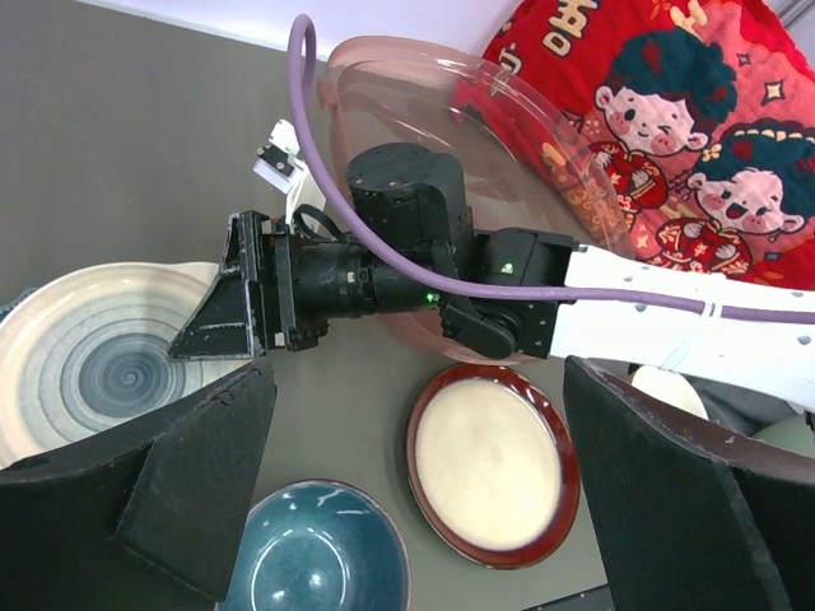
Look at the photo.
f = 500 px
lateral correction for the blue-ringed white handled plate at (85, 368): left
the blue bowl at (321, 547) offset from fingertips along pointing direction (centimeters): 2.6
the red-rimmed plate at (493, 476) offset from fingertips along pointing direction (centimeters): 10.9
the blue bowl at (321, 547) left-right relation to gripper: left
